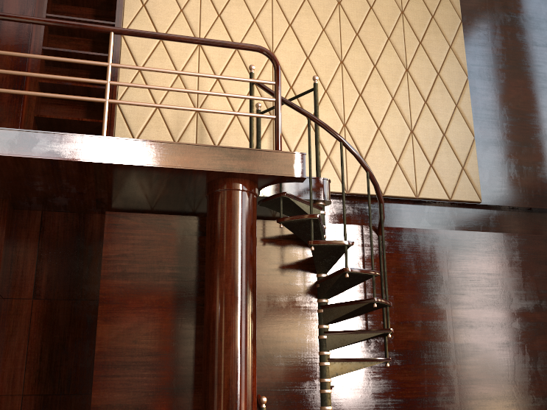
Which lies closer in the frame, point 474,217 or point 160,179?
point 160,179

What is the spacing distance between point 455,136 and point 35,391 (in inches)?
149

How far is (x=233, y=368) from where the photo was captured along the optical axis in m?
3.65

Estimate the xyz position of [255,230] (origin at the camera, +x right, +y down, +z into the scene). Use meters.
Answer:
(-0.11, 0.15, 4.00)

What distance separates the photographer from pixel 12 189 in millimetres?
4154

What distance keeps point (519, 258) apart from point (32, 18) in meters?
3.65

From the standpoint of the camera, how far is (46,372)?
430 cm

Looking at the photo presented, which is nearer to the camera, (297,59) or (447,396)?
(447,396)

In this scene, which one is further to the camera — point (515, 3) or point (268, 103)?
point (515, 3)

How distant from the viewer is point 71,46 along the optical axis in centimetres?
503

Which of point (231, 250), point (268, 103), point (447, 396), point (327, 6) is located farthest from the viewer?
point (327, 6)

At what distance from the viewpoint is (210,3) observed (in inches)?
212

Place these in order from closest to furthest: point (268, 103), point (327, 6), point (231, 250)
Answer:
point (231, 250)
point (268, 103)
point (327, 6)

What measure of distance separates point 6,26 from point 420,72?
3313 millimetres

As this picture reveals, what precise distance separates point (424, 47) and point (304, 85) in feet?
4.08

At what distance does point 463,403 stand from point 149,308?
2.15 metres

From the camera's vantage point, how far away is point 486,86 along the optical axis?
5.84 metres

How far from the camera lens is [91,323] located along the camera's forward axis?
445 cm

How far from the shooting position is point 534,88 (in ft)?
19.6

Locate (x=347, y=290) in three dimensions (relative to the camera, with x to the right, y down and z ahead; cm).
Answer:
(50, 57, 435)

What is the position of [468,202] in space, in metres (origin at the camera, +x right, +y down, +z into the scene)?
(1.65, -0.02, 5.44)

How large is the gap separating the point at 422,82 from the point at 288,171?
7.41 ft

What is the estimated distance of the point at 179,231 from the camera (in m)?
4.20
